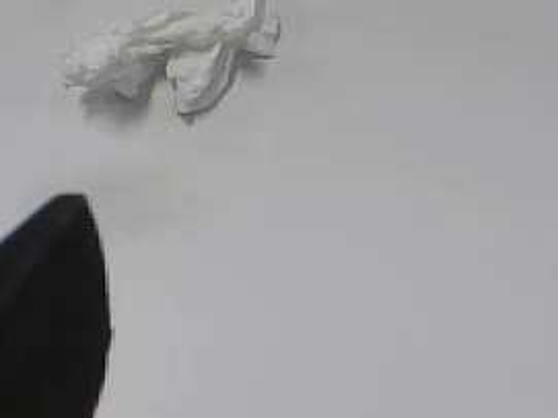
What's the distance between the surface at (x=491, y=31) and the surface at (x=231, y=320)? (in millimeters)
It's about 158mm.
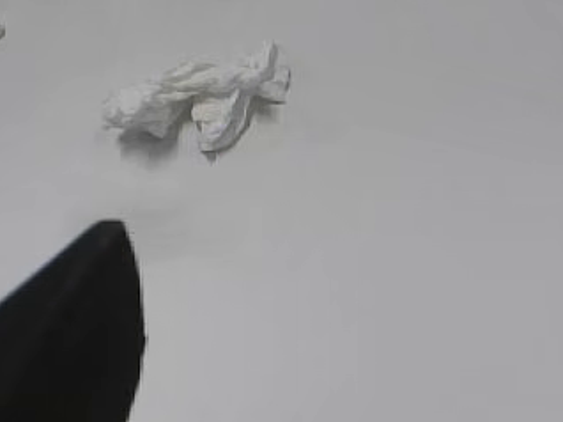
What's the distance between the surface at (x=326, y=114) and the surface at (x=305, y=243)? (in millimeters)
It's about 67mm.
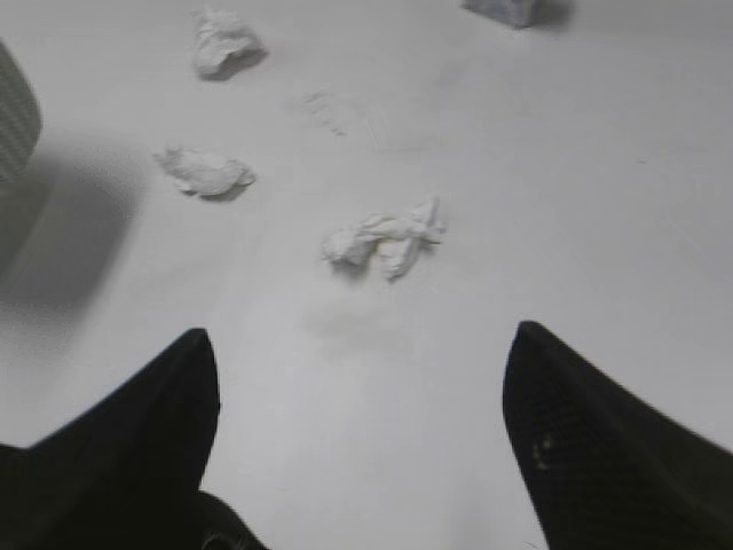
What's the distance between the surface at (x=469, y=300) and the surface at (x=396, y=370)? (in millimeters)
It's about 63mm.
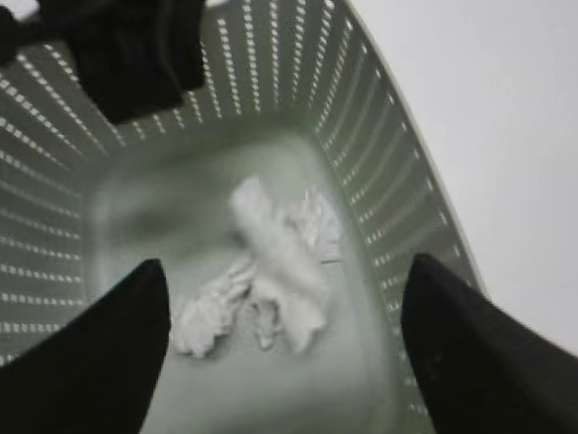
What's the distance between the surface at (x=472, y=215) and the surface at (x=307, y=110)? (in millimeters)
It's about 118mm.
